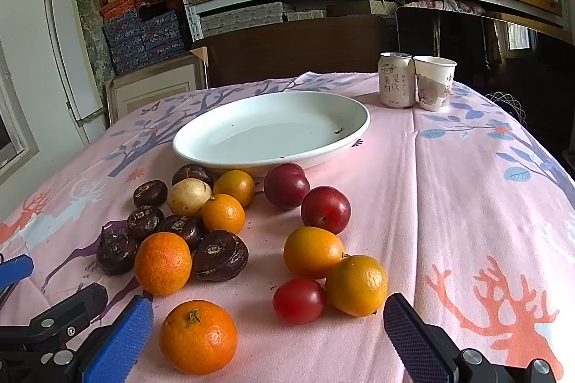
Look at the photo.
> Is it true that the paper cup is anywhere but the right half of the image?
no
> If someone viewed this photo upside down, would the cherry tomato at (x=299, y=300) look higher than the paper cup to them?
yes
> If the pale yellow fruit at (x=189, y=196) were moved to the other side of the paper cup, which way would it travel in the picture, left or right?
right
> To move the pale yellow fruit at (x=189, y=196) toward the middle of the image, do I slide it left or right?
right
